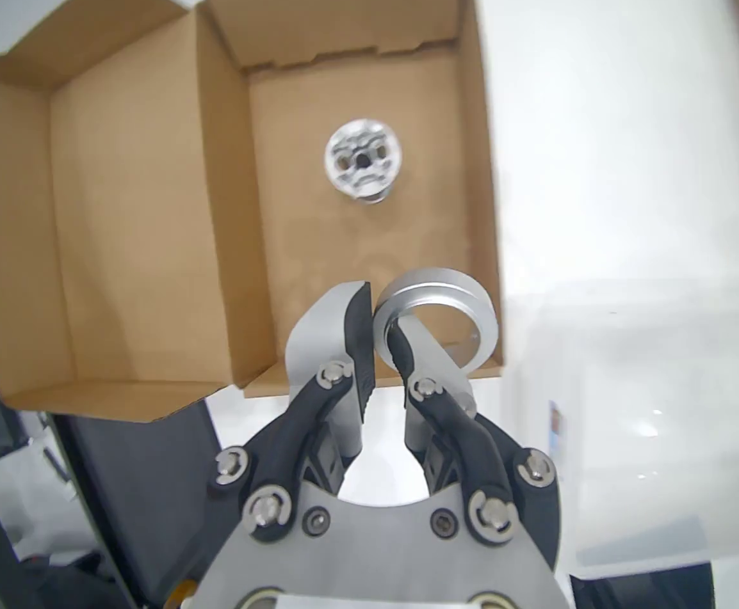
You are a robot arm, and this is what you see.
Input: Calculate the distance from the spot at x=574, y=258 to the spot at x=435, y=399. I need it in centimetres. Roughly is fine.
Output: 27 cm
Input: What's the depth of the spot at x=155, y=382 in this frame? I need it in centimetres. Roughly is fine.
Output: It's about 27 cm away.
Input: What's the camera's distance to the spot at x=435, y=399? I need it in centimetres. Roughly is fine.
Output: That's 9 cm.
